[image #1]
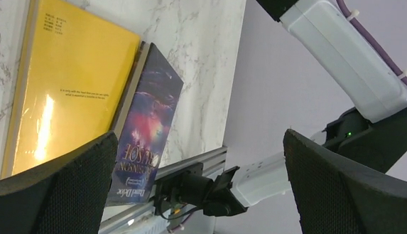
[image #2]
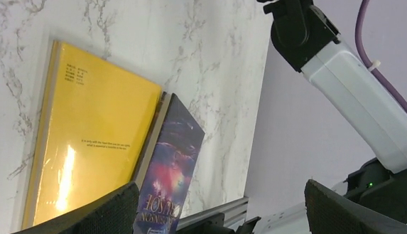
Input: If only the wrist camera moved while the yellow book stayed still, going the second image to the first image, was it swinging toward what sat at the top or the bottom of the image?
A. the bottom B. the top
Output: A
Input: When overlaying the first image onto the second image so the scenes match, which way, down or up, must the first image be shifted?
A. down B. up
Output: A
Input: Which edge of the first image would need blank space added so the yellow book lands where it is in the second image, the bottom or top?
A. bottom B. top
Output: B
